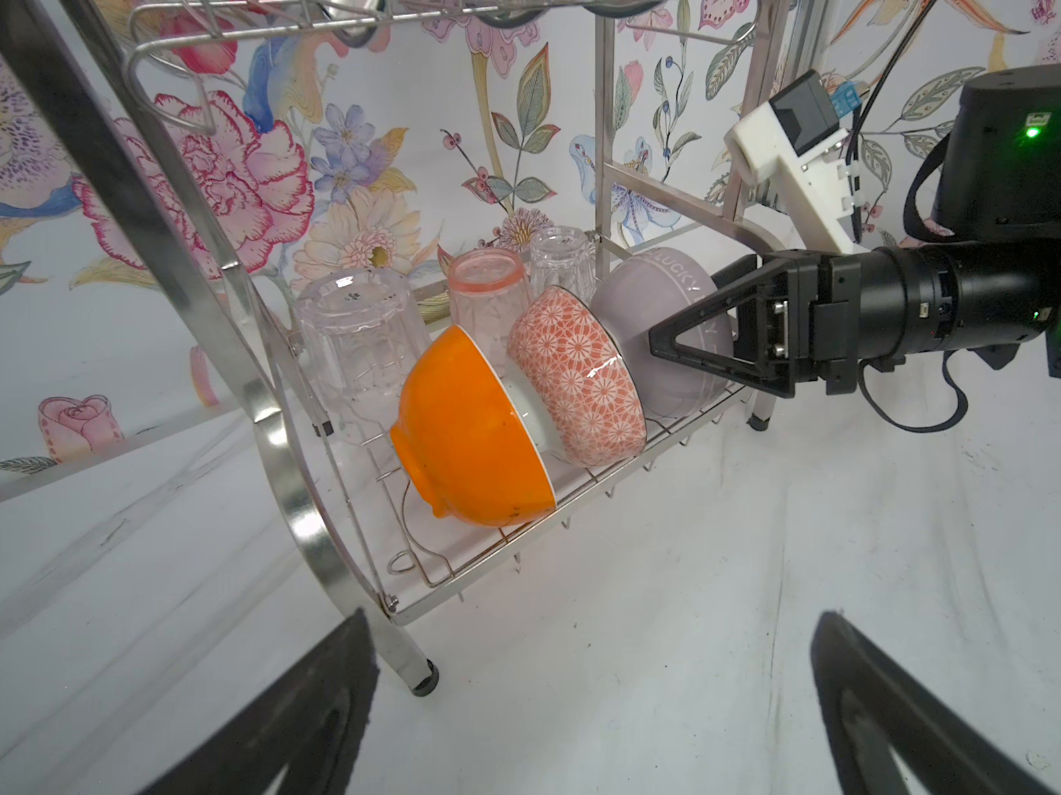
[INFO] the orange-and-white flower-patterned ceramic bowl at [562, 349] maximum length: 4.0 inches
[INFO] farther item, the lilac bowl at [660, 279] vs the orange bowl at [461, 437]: The lilac bowl
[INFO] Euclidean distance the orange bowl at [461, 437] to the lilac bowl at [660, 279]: 5.8 inches
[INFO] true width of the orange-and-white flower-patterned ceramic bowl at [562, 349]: 1.9 inches
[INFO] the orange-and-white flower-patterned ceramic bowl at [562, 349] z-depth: 9.9 inches
